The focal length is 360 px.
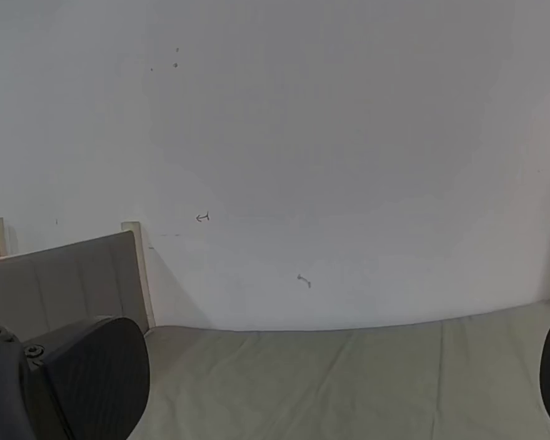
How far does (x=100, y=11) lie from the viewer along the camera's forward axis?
1.264m

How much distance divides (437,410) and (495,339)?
0.362 m

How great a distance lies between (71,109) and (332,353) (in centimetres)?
136.8

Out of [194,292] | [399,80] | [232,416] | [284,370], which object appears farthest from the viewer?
[194,292]

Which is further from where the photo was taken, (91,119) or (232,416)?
(91,119)

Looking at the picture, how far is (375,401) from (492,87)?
1.022 m

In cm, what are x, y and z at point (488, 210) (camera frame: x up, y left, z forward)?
(0.8, -69.9, 103.6)

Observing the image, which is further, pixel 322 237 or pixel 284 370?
pixel 322 237

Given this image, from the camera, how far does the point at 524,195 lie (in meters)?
1.000

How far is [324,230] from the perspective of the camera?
116.4 centimetres

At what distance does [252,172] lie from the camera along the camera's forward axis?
119.4 centimetres

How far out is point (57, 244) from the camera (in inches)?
56.65

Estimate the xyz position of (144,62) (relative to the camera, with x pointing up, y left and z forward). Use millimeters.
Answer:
(578, 531, 1240)

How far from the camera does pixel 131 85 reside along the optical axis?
1.262 m

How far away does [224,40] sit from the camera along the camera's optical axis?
45.57 inches

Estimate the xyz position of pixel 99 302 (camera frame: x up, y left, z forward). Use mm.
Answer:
(-272, 545, 1025)

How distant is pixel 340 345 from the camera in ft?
3.415

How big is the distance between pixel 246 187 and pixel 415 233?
1.904 ft

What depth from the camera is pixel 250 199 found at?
1.207 m

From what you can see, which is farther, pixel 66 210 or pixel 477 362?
pixel 66 210

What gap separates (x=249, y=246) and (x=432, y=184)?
64.6 cm

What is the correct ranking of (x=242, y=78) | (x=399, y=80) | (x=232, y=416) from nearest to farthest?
(x=232, y=416), (x=399, y=80), (x=242, y=78)

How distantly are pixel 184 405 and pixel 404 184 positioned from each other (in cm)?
90.0
